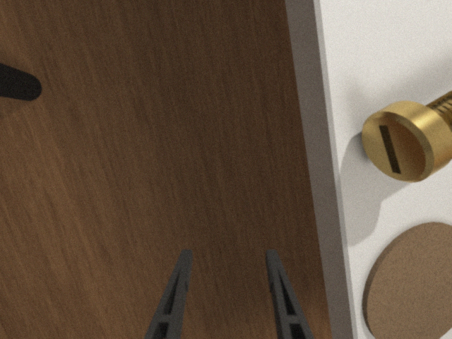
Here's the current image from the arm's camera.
does the gripper's pointing line pass within 3.2cm of the point at (361, 215)
Answer: no
The coaster @ (412, 285) within 7cm of the fingers' ends?
Answer: no
Horizontal and vertical move so the jaws point at the point at (434, 319) in centimeters? Number only. Count right and up as positive.
Answer: +14.0, -9.0
my fingertips and the point at (401, 196): how far apart in centimeters? Number only.
Answer: 11.5
Tell me how much farther the gripper must advance to line up with the point at (361, 215). (Unit: centimeters) Number only.
Answer: 4.0
